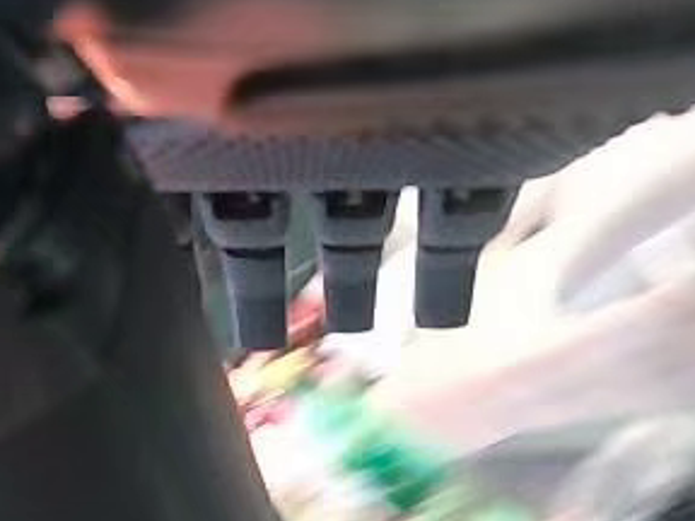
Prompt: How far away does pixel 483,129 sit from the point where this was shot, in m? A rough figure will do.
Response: 0.07m

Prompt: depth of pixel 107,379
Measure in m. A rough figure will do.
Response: 0.06m

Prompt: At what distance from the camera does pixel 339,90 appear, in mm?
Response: 59mm

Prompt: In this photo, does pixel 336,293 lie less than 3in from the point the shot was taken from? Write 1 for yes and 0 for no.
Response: 0

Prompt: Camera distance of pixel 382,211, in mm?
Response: 147mm

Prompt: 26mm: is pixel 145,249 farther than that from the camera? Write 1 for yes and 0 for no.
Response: 1

